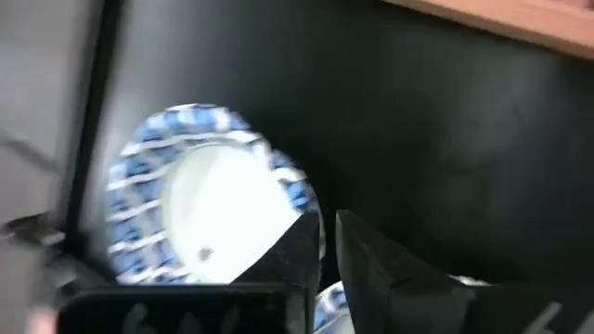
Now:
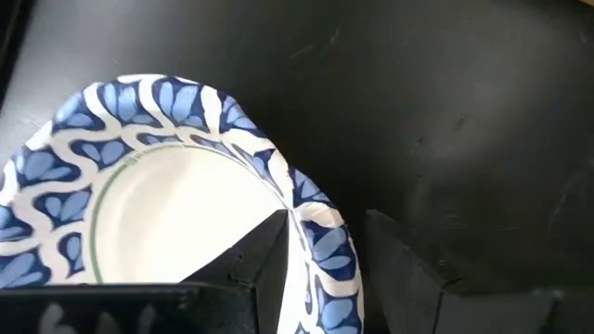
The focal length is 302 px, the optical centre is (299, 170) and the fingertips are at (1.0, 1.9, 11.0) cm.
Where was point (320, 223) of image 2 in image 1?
[290, 178]
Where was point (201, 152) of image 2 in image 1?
[220, 147]
